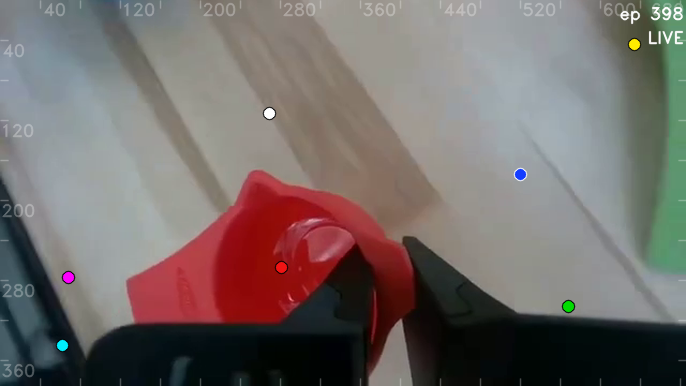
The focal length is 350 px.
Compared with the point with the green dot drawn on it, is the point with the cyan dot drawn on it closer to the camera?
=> no
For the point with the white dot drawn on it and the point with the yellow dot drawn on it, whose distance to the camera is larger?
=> the point with the white dot drawn on it
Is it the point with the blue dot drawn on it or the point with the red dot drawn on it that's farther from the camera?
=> the point with the blue dot drawn on it
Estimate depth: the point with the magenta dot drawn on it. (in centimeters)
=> 21.5 cm
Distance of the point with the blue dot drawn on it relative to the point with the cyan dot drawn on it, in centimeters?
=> 27.6 cm
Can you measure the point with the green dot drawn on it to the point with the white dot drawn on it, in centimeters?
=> 15.4 cm
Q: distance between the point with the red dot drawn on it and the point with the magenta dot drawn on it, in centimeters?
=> 19.3 cm
